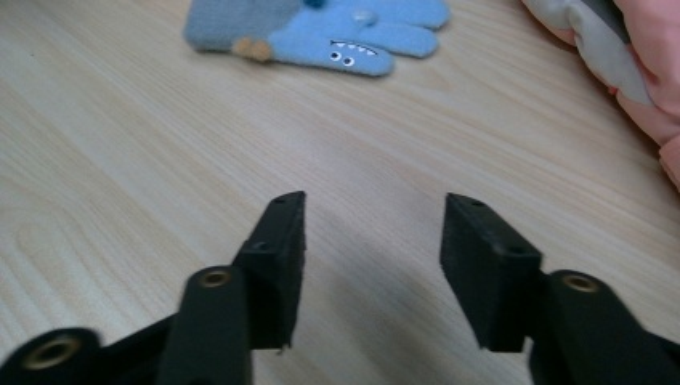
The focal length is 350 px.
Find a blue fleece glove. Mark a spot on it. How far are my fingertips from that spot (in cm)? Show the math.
Where the fingertips would meet: at (367, 212), depth ≈ 11.2 cm
Blue fleece glove: at (340, 36), depth ≈ 17.9 cm
Ahead = object depth - fingertip depth = 17.9 - 11.2 = 6.7 cm
Right of the fingertips ≈ -0.8 cm
Down from the fingertips ≈ -8.7 cm
Total distance = √(ahead² + right² + down²) = √(6.7² + (-0.8)² + (-8.7)²) = 11.0 cm
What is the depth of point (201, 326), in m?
0.05
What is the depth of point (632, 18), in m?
0.14
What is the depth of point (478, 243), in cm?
7.6
